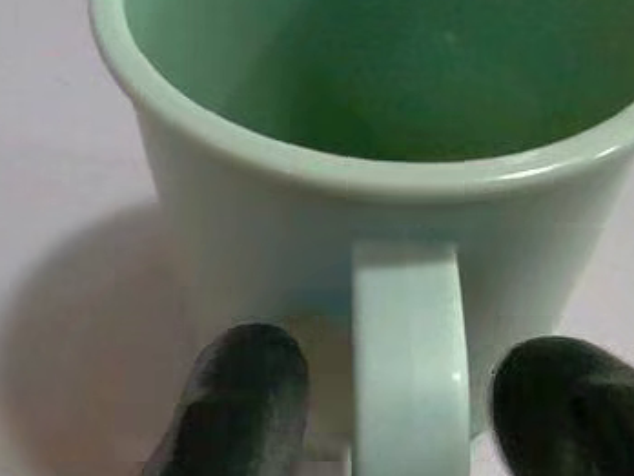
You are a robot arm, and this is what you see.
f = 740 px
**Question:** Kindly provide the distance between point (434, 352) and point (317, 199). Give it in mm. Answer in JSON.
**Answer:** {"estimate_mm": 23}

**Question:** i need the depth for point (434, 352)
Give it in mm. Answer in JSON.
**Answer:** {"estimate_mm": 86}

**Question:** depth from camera for point (297, 154)
Give it in mm. Answer in JSON.
**Answer:** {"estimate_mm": 90}

